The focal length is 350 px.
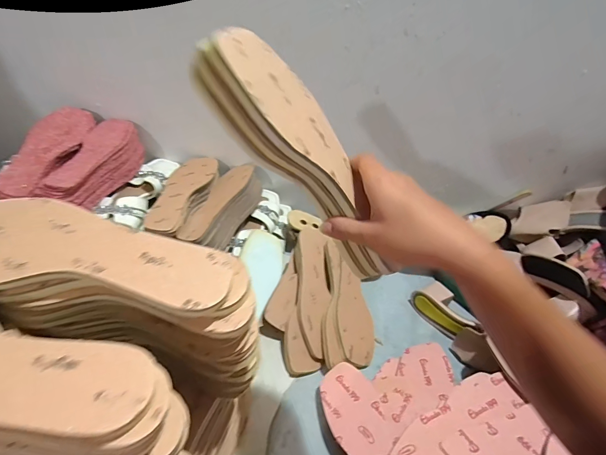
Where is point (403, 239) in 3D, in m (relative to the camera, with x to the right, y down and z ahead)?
(0.072, 0.009, 0.259)

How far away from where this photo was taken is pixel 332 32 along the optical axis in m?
0.575

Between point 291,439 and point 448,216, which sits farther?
point 291,439

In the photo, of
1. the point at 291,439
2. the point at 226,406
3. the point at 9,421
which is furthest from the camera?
the point at 291,439

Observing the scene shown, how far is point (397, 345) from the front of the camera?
26.27 inches

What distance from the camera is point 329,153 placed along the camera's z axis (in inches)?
11.68

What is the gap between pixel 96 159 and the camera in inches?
25.20

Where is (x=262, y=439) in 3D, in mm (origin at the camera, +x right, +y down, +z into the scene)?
(-62, 315, 516)

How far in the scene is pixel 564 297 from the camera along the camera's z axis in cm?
62.1

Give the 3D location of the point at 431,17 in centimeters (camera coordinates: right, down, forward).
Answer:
(19.6, -32.3, 55.0)

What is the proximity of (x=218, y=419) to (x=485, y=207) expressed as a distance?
659 mm

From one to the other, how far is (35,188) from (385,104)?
65.4cm

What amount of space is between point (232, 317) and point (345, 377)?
0.382 m

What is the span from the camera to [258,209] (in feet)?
2.491

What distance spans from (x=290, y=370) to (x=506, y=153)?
1.906 feet

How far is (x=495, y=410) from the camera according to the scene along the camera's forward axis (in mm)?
496

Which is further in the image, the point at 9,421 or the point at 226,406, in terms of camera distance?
the point at 226,406

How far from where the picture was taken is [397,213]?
0.261 metres

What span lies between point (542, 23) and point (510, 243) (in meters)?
0.454

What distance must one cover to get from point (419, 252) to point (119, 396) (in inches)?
8.28

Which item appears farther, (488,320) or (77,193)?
(77,193)

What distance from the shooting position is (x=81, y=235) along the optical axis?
25.5 centimetres

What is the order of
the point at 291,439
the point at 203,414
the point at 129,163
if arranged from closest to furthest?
the point at 203,414 → the point at 291,439 → the point at 129,163
